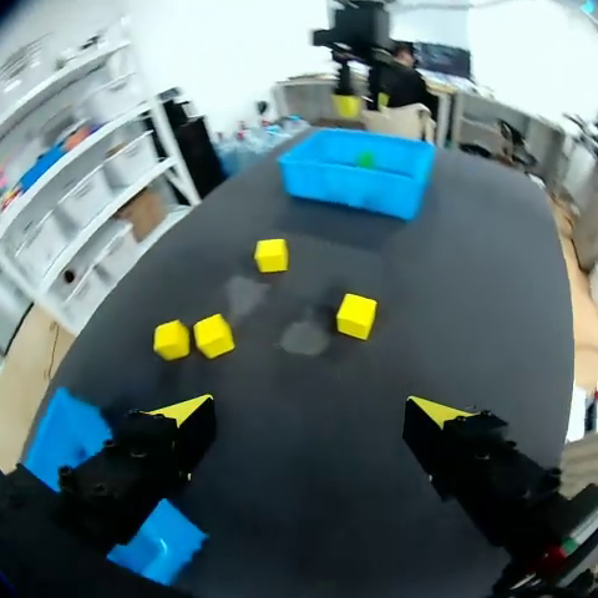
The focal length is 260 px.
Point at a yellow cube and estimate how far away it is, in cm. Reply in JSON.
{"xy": [359, 310], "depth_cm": 25.3}
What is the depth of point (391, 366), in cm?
24.4
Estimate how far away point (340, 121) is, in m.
2.352
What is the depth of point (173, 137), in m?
1.218
